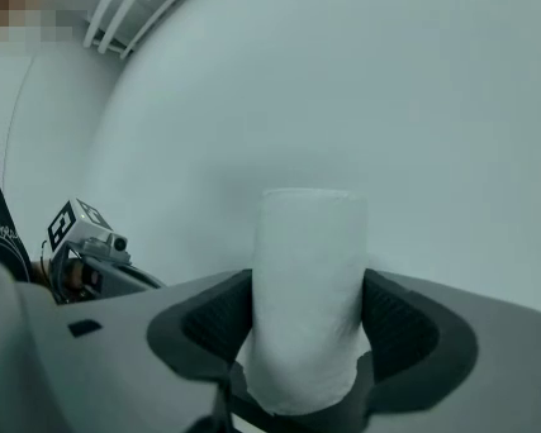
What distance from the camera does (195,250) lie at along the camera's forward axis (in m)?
0.279

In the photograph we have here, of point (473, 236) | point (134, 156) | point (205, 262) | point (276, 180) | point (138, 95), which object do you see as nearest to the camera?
point (473, 236)

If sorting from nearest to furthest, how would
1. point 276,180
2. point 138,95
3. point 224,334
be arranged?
point 224,334
point 276,180
point 138,95

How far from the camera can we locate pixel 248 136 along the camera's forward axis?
23.7 centimetres

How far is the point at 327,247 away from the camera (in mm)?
77

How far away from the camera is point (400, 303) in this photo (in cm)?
5.6

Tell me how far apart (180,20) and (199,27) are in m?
0.379

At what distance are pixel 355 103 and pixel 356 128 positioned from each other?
0.030 metres

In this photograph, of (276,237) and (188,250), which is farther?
(188,250)

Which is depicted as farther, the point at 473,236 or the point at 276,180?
the point at 276,180

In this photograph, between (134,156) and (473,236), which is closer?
(473,236)

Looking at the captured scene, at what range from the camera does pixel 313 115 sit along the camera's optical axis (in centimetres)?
18.5

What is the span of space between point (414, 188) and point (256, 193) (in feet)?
0.534

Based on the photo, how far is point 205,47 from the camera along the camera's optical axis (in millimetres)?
361

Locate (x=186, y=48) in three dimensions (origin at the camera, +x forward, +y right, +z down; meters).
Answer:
(0.434, -0.280, -0.481)

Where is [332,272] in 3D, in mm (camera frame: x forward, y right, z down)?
(78, 25, 24)

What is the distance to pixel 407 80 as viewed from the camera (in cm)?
12.6

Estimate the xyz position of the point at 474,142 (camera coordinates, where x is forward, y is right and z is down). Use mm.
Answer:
(94, 166, -54)

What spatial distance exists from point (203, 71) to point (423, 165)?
0.444 m

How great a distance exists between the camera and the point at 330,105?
0.174 meters

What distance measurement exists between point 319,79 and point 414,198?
0.172m

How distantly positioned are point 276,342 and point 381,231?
0.377 ft

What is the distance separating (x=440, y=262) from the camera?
114mm
